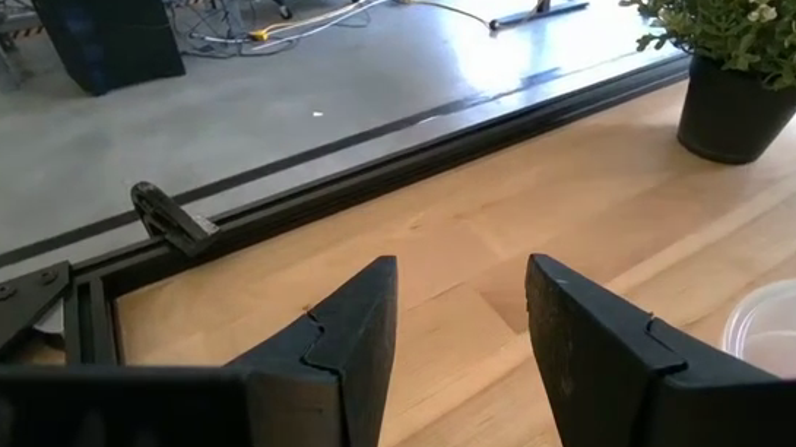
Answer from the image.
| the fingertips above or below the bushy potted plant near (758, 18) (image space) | below |
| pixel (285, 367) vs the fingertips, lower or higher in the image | lower |
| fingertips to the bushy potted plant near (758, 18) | 27 cm |
